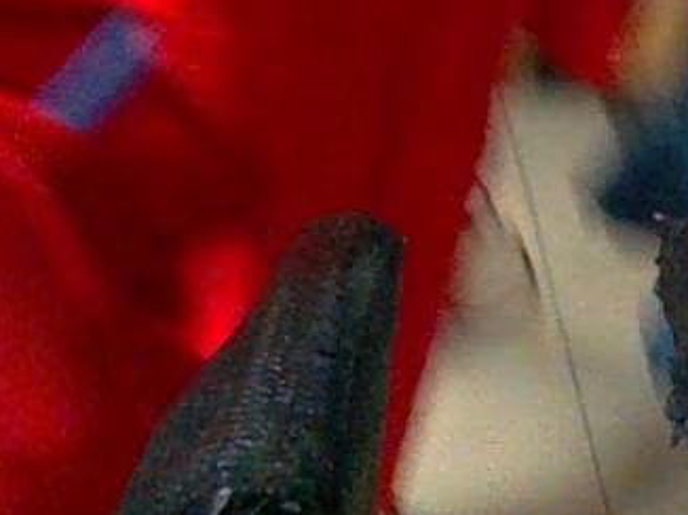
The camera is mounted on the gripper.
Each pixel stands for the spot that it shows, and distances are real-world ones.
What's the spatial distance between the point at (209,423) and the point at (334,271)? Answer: around 21 millimetres
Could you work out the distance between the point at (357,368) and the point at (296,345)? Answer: around 6 millimetres
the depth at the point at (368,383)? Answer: around 78 millimetres
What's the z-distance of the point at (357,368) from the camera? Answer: around 75 millimetres
